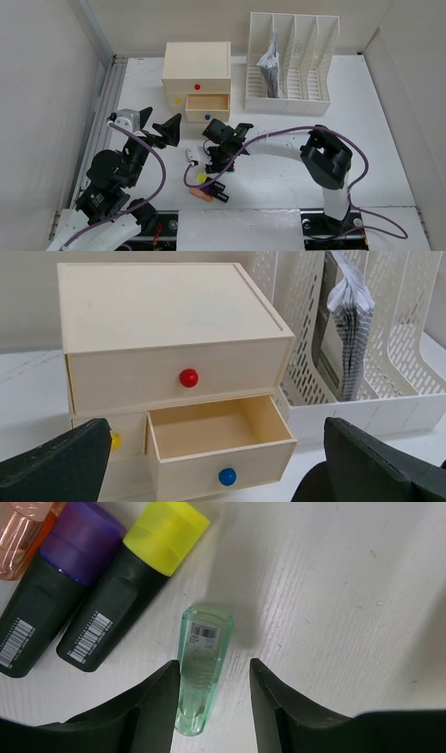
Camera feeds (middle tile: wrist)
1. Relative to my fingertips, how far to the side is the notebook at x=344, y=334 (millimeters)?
My estimate is 159 mm to the right.
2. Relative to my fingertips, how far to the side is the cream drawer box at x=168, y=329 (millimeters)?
My estimate is 53 mm to the left.
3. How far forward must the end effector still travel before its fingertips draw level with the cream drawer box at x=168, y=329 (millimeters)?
Still 196 mm.
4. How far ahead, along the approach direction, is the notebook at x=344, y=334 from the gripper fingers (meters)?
Roughly 0.29 m.
